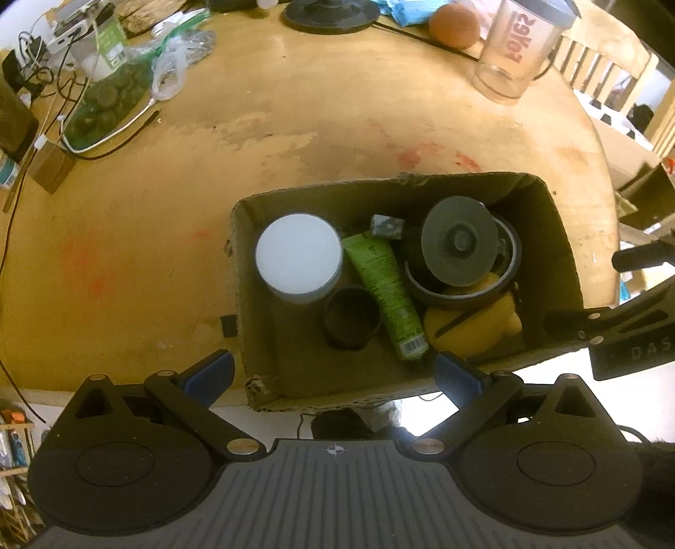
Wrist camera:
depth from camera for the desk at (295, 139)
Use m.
0.26

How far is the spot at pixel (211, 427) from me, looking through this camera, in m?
0.07

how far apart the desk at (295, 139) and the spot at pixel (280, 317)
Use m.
0.16

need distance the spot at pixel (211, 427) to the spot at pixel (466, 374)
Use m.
0.08

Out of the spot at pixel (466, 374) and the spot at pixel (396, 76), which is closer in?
spot at pixel (466, 374)

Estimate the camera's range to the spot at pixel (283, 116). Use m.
0.27

